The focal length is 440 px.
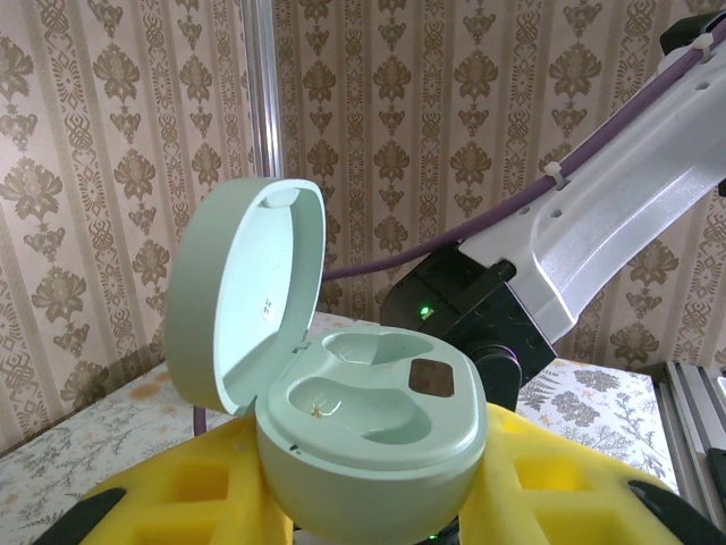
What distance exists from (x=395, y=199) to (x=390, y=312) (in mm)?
577

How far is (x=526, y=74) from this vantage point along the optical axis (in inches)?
25.73

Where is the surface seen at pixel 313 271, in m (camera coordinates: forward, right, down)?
(0.137, -0.016, 0.000)

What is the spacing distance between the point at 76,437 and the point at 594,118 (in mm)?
816

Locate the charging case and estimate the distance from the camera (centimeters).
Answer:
(374,420), 7.8 centimeters

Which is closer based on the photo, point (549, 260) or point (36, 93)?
point (549, 260)

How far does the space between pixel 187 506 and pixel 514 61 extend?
732 mm

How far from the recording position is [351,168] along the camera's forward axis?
2.695ft

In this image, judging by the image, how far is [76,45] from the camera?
54.5 centimetres

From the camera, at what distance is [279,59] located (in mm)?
816

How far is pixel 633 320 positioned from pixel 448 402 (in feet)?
2.408

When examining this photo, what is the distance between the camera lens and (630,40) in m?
0.589

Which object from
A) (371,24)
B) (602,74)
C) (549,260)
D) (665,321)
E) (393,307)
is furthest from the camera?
(371,24)

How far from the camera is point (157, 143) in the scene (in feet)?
2.186

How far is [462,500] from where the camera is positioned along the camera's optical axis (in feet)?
0.232

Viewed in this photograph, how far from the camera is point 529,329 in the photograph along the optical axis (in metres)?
0.211

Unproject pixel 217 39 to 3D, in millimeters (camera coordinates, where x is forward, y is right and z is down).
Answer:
(740, -253, -395)

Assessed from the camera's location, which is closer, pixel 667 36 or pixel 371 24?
pixel 667 36
